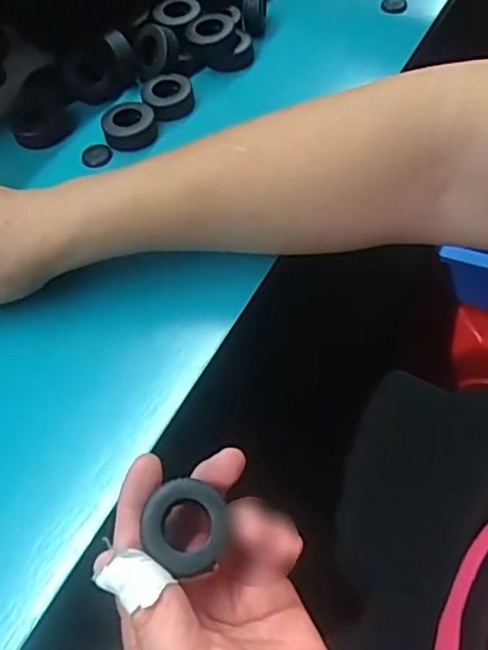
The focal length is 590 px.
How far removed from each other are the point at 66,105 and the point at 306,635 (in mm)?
393

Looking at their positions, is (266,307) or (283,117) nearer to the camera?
(283,117)

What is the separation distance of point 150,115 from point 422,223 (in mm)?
231

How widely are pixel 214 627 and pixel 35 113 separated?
0.38 metres

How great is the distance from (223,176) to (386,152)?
0.08 metres

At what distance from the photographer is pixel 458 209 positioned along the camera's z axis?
27.7 cm

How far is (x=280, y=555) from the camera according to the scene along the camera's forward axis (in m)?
0.25

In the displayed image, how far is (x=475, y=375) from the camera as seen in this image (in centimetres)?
66.9

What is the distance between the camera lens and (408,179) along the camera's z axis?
10.87 inches

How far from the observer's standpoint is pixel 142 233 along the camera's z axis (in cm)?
31.9

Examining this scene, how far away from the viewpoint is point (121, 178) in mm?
318

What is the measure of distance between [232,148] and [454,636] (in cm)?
29.4

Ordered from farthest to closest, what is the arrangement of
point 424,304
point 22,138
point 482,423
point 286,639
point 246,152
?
point 424,304 → point 482,423 → point 22,138 → point 246,152 → point 286,639

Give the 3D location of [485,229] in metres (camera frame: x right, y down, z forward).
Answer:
(0.115, -0.046, 0.280)

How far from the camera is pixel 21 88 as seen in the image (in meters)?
0.47

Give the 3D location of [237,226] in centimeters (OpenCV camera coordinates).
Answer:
(-0.3, -5.3, 31.6)

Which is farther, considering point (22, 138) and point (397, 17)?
point (397, 17)

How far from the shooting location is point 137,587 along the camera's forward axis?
0.23 m

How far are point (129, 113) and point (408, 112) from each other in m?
0.24

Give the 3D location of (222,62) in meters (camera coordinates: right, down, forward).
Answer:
(-0.017, -0.214, 0.472)

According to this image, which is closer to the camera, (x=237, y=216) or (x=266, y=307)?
(x=237, y=216)

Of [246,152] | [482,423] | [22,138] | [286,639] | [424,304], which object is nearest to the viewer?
[286,639]

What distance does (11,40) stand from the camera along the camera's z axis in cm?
50.4
